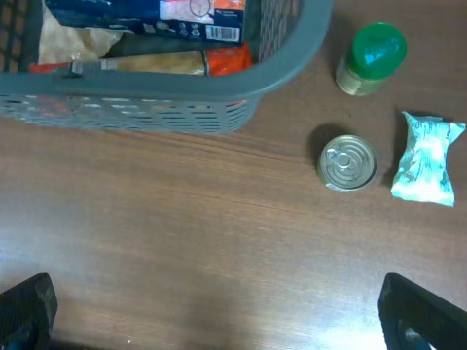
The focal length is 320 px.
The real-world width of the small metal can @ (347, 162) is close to 7.8 cm.
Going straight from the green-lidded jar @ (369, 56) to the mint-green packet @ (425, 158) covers 15.8 cm.
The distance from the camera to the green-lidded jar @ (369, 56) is 39.1 cm.
